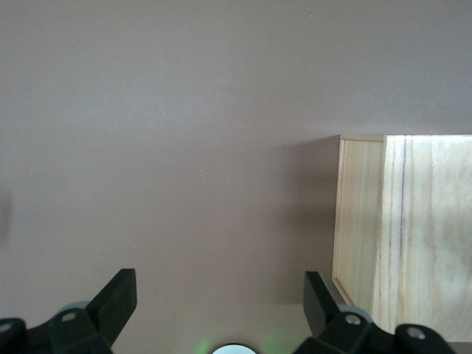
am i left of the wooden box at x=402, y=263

yes

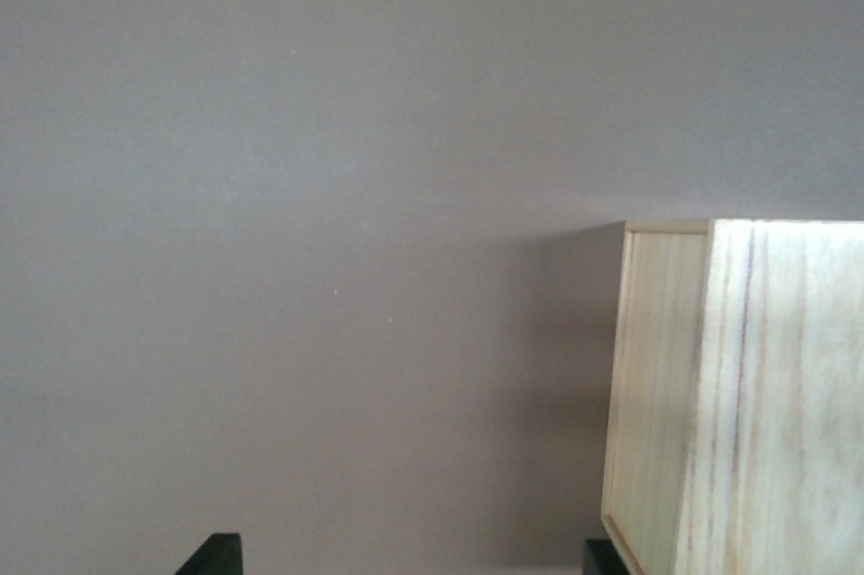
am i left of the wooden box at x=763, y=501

yes

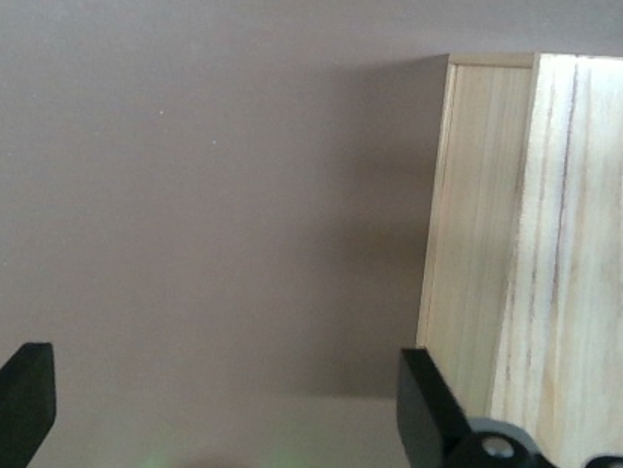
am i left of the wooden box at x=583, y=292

yes

